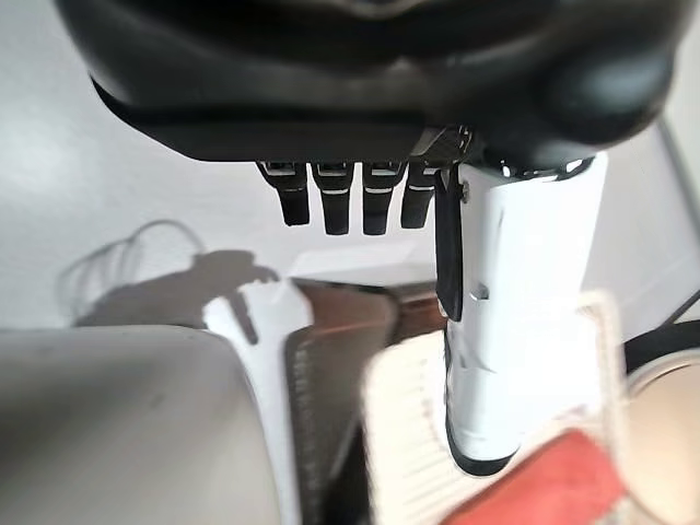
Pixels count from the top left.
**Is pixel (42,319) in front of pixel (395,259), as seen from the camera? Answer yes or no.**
Yes

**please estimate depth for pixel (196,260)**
56.9 cm

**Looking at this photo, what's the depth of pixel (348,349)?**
66.1 cm

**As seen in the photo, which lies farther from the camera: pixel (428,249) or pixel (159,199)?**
Pixel (428,249)

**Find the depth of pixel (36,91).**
51.2 cm

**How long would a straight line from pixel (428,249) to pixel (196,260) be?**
45.5 cm

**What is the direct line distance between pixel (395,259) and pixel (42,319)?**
56.7 cm

